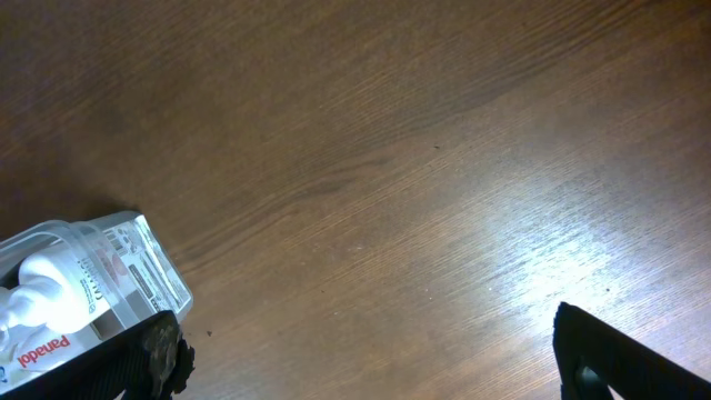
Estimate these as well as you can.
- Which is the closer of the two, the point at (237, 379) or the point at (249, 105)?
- The point at (249, 105), it seems.
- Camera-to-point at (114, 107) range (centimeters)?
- It's roughly 32.0 cm from the lens.
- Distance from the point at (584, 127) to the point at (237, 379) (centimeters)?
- I get 41.9 cm.
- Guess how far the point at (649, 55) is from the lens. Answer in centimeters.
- About 31.3 cm.
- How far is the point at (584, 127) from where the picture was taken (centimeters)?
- Somewhere near 32.4 cm.
